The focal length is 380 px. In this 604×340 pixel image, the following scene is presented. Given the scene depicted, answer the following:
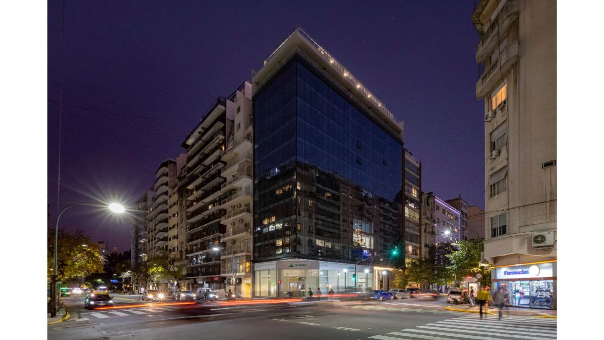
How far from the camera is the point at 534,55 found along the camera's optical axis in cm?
2366

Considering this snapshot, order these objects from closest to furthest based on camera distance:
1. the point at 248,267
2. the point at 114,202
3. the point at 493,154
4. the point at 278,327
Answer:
the point at 278,327 < the point at 114,202 < the point at 493,154 < the point at 248,267

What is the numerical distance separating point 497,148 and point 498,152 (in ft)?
2.40

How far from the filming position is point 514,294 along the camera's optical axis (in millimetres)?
27000

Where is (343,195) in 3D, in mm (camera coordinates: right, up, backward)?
(6362, -3963, -58312)

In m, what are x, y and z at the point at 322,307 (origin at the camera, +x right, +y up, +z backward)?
(1.57, -10.74, -29.66)

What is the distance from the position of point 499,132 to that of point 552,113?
5.46m

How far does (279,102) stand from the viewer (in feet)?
178

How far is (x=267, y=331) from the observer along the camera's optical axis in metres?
14.2

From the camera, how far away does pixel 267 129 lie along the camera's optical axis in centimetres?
5653

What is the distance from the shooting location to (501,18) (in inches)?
1060

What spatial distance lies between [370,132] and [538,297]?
154 feet

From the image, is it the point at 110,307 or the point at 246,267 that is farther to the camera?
the point at 246,267

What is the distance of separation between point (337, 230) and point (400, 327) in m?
41.0

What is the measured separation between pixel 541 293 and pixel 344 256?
112 feet

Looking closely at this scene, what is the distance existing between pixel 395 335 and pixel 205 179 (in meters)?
66.5

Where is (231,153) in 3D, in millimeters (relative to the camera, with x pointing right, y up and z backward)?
(-12012, 2772, -64438)

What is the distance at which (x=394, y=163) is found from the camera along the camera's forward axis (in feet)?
253

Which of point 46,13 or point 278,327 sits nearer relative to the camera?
point 46,13

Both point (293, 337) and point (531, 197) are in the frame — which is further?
point (531, 197)

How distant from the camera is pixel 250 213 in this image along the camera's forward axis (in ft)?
192

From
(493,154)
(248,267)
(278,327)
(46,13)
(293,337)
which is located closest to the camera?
(46,13)

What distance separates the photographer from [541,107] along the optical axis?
74.4 ft
